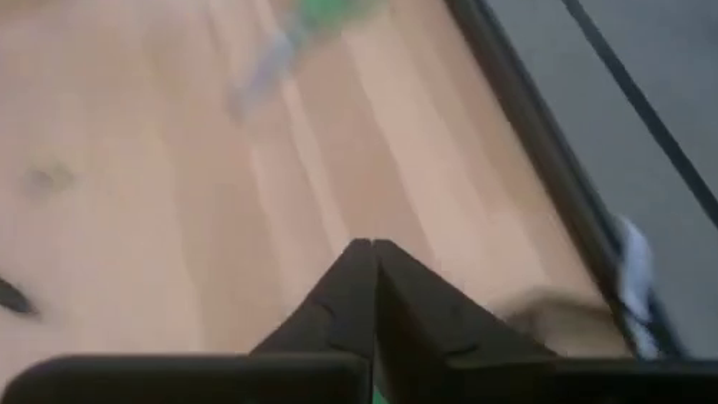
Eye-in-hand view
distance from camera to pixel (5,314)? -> 22.4 centimeters
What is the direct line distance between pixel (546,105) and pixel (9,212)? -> 34.8 centimeters
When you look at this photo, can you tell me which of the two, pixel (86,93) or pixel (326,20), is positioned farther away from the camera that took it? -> Pixel (326,20)
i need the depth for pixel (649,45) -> 174.1 centimeters
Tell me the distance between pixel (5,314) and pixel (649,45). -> 205.1 centimeters
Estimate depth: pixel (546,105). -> 33.8 centimeters
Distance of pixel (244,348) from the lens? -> 24.5 centimeters
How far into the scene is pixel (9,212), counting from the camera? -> 24.4 centimeters
